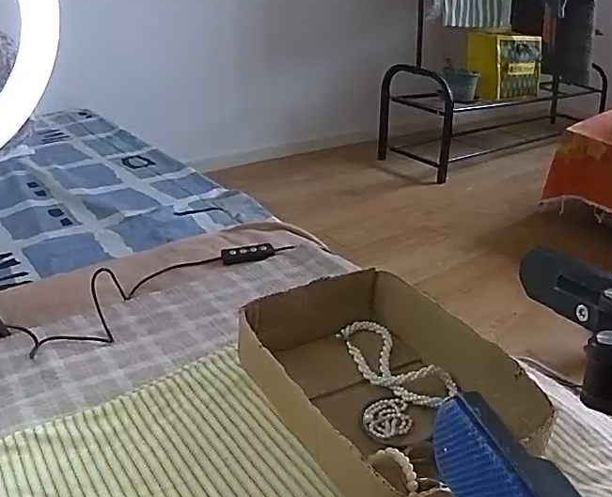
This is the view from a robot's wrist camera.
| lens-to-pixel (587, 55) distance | 8 feet. |
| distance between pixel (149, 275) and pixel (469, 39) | 6 feet. |
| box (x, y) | (499, 364) |
